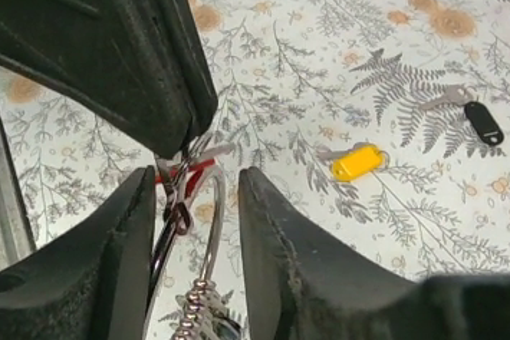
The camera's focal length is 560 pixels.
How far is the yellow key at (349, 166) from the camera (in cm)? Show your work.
Real span ≈ 4.7 cm
Endpoints: (333, 175), (380, 152)
Span in pixels = √((380 - 333)² + (175 - 152)²) = 52 px
Distance from the camera = focal length × real span / span in pixels = 560 × 4.7 / 52 = 50.6 cm
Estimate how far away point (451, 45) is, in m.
0.572
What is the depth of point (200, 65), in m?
0.133
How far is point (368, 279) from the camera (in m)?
0.076
